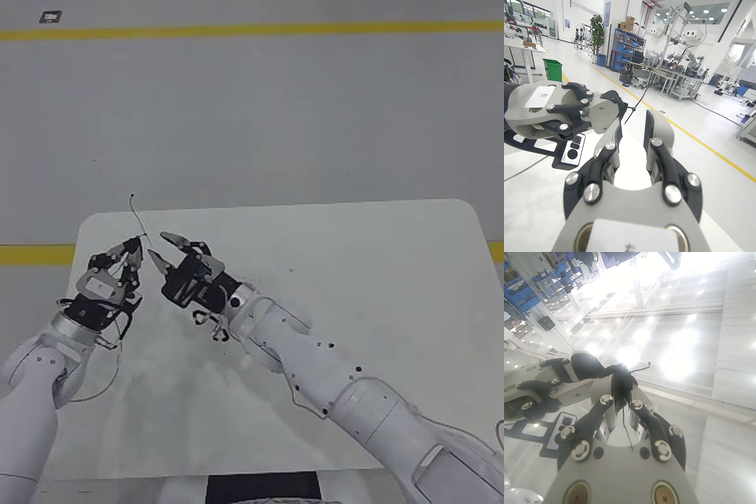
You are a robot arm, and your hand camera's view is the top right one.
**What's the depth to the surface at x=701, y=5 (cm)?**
456.1 cm

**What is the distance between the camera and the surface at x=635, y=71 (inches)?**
149.2 in

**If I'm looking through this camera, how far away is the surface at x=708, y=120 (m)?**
2.729 m

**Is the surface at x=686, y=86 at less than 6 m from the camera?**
yes

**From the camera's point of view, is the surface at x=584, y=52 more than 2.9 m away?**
yes

